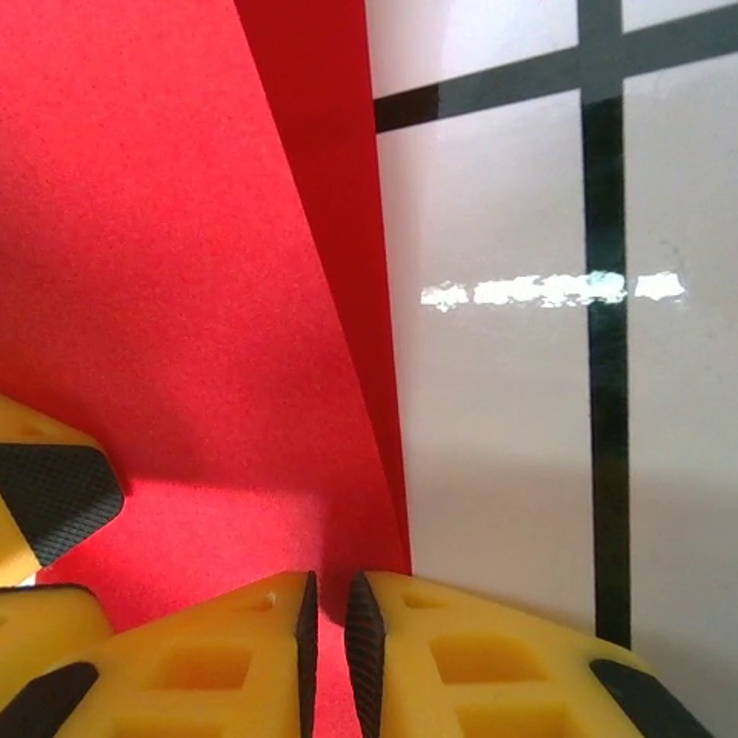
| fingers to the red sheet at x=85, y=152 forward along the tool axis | 2.8 centimetres |
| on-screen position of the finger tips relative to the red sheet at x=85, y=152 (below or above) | Below |
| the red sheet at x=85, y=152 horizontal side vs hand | Left |
